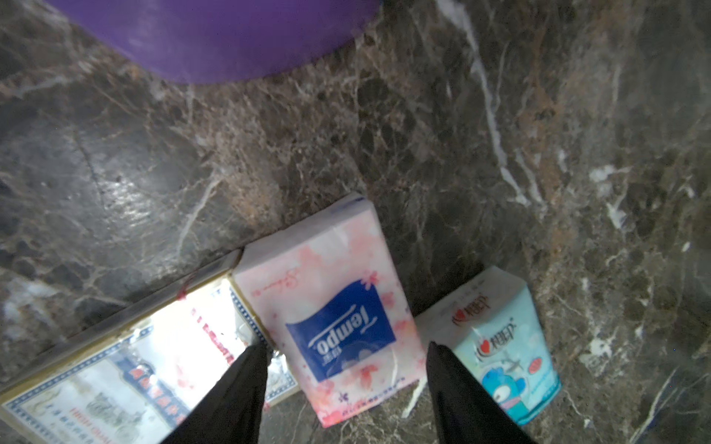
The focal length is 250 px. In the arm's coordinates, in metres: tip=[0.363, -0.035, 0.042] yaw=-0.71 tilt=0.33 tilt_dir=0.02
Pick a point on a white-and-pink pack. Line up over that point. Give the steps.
White-and-pink pack: at (317, 281)
Where the gripper would land: (349, 357)
Gap right in the image ≈ -0.011 m
Gap up in the image ≈ 0.033 m
Image right, in the arm's axes = (cos(yaw), sin(yaw)) = (cos(-0.71), sin(-0.71)) = (0.758, -0.652)
Image up, in the arm's axes = (-sin(yaw), cos(yaw)) = (0.652, 0.758)
Move = gap right × image right + gap up × image up = -0.011 × (0.758, -0.652) + 0.033 × (0.652, 0.758) = (0.013, 0.032) m
Goal = tip + move = (0.363, -0.035) + (0.013, 0.032) = (0.376, -0.003) m
Distance to move = √(0.013² + 0.032²) = 0.035 m
Already lined up (within 0.02 m)? 0.035 ≥ 0.02, so no
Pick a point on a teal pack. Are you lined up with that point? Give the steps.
Teal pack: at (482, 321)
Where the gripper would land: (349, 357)
Gap right in the image ≈ 0.059 m
Gap up in the image ≈ 0.005 m
Image right, in the arm's axes = (cos(yaw), sin(yaw)) = (cos(-0.71), sin(-0.71)) = (0.758, -0.652)
Image up, in the arm's axes = (-sin(yaw), cos(yaw)) = (0.652, 0.758)
Move = gap right × image right + gap up × image up = 0.059 × (0.758, -0.652) + 0.005 × (0.652, 0.758) = (0.048, -0.035) m
Goal = tip + move = (0.363, -0.035) + (0.048, -0.035) = (0.411, -0.070) m
Distance to move = √(0.048² + (-0.035)²) = 0.059 m
Lined up (within 0.02 m)? 0.059 ≥ 0.02, so no
